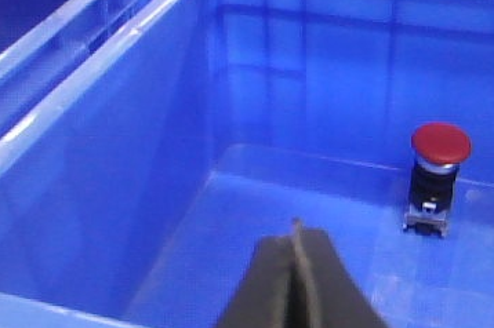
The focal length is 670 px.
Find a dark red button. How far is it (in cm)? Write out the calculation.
Location: (442, 142)
Endpoints: (411, 144), (469, 144)
Size in pixels = 469 − 411 = 58 px
True size ≈ 3.6 cm
Distance = focal length × true size ÷ size in pixels = 670 × 3.6 ÷ 58 = 41.6 cm
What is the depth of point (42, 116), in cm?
31.8
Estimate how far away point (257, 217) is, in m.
0.478
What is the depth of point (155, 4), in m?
0.419
